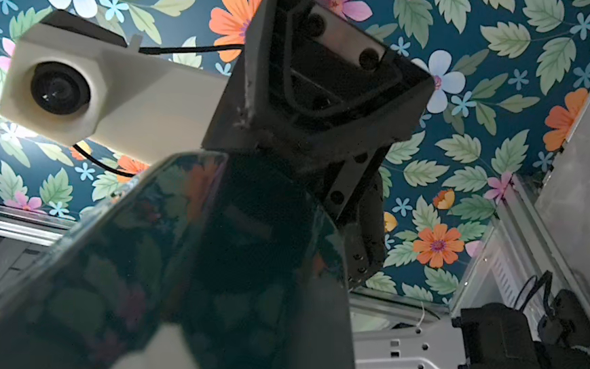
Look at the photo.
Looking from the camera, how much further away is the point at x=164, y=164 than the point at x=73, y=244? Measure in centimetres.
3.1
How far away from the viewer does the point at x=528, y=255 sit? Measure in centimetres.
60.7
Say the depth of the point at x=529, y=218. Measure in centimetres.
62.5
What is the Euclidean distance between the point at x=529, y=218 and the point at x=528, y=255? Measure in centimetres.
5.2
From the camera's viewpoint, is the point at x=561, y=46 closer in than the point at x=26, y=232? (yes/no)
yes
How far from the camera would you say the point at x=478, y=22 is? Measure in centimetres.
58.9
